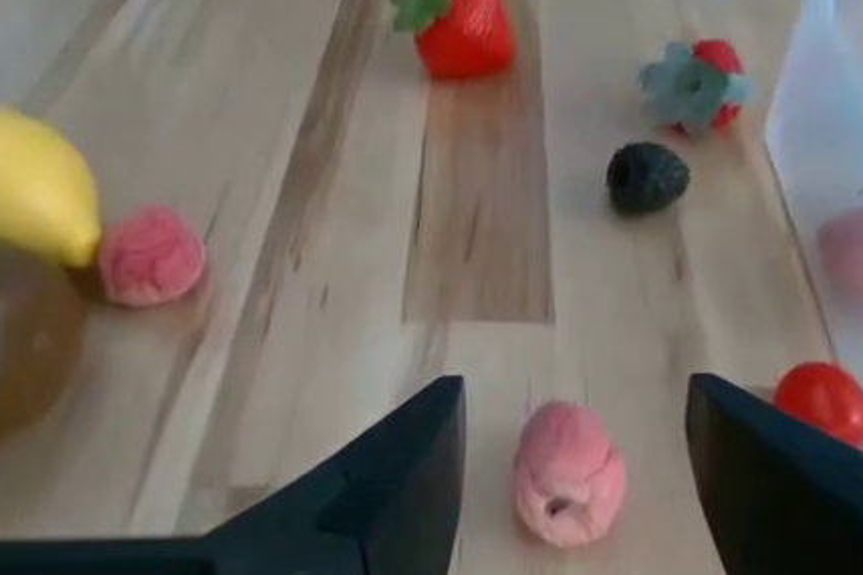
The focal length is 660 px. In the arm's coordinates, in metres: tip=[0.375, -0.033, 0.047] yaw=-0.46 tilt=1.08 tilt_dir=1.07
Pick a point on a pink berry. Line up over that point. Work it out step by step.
Pink berry: pixel (567, 471)
Going straight down, the gripper lands at: (558, 490)
Offset right in the image ≈ 0.002 m
Offset up in the image ≈ 0.003 m
Image right, in the arm's axes = (cos(yaw), sin(yaw)) = (cos(-0.46), sin(-0.46)) = (0.896, -0.444)
Image up, in the arm's axes = (-sin(yaw), cos(yaw)) = (0.444, 0.896)
Move = offset right * image right + offset up * image up = 0.002 * (0.896, -0.444) + 0.003 * (0.444, 0.896) = (0.003, 0.002) m
Target = tip + move = (0.375, -0.033) + (0.003, 0.002) = (0.378, -0.031) m
Length of the move = sqrt(0.003^2 + 0.002^2) = 0.004 m
Already lined up (within 0.02 m)? 0.004 < 0.02, so yes
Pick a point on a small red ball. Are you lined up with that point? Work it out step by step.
Small red ball: pixel (823, 404)
Going straight down, the gripper lands at: (558, 490)
Offset right in the image ≈ 0.066 m
Offset up in the image ≈ 0.025 m
Image right, in the arm's axes = (cos(yaw), sin(yaw)) = (cos(-0.46), sin(-0.46)) = (0.896, -0.444)
Image up, in the arm's axes = (-sin(yaw), cos(yaw)) = (0.444, 0.896)
Move = offset right * image right + offset up * image up = 0.066 * (0.896, -0.444) + 0.025 * (0.444, 0.896) = (0.070, -0.007) m
Target = tip + move = (0.375, -0.033) + (0.070, -0.007) = (0.445, -0.040) m
Length of the move = sqrt(0.070^2 + (-0.007)^2) = 0.070 m
Lined up (within 0.02 m)? 0.070 >= 0.02, so no
